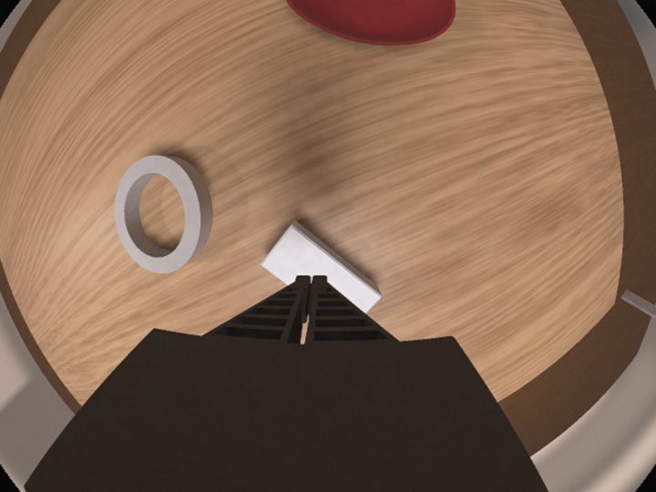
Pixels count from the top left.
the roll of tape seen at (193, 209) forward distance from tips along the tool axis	4.9 centimetres
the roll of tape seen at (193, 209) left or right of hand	left
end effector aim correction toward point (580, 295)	right: 40.8 centimetres, down: 8.1 centimetres
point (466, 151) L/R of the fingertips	right
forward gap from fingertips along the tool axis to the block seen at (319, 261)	5.0 centimetres
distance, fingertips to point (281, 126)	13.0 centimetres
